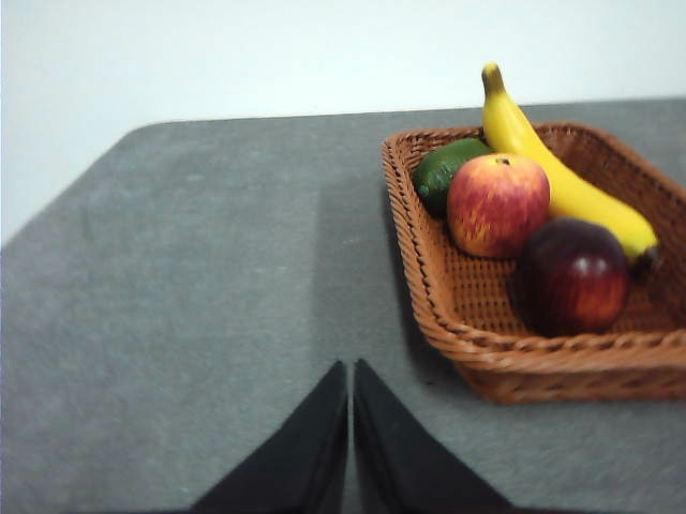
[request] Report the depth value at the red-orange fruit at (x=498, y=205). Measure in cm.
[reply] Somewhere near 31.8 cm.
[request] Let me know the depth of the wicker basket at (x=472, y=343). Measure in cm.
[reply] The wicker basket at (x=472, y=343) sits about 21.2 cm away.
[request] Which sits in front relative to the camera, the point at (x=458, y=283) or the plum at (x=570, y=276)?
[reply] That would be the plum at (x=570, y=276).
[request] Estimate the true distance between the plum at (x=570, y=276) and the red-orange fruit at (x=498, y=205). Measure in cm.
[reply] Somewhere around 7.9 cm.
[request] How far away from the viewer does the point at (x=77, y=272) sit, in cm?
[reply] Around 37.5 cm.
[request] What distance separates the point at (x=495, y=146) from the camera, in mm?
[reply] About 408 mm.
